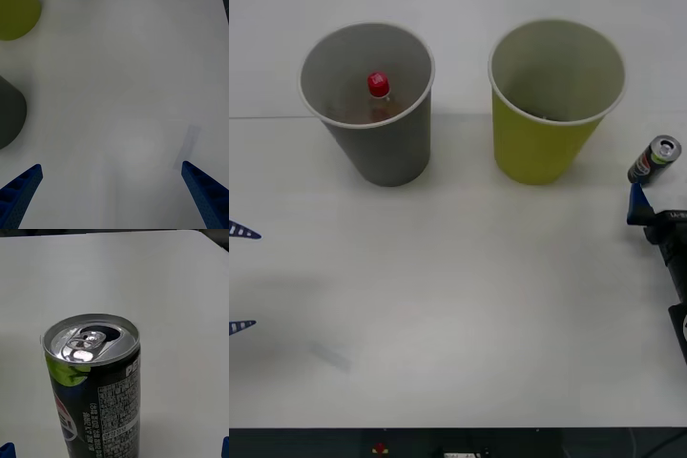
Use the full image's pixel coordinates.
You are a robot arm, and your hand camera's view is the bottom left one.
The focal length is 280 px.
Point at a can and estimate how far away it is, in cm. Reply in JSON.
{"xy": [95, 403], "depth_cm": 14.9}
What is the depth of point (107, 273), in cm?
52.9
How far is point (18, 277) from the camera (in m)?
0.529
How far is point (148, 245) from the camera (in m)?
0.670
